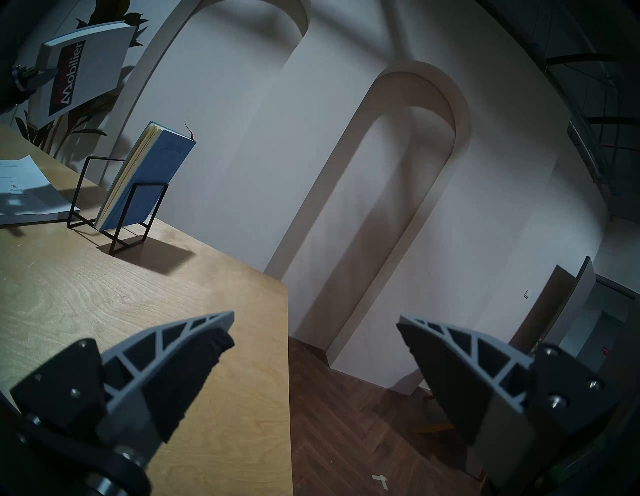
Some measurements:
Q1. Which one's nearer, point (x=384, y=483) or point (x=202, y=155)? Return JSON.
A1. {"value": "point (x=384, y=483)"}

Q2. What depth does the camera see point (x=434, y=204) at in m? Return JSON.
A2. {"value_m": 1.6}

Q3. Looking at this photo, what's the depth of point (x=412, y=217) in m? Return JSON.
A3. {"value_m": 1.8}

Q4. What's the z-distance of point (x=140, y=77) from the camera in m? Return JSON.
A4. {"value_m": 1.3}

Q5. Could you figure out which of point (x=253, y=339) and point (x=442, y=215) is farther away? Return JSON.
A5. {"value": "point (x=442, y=215)"}

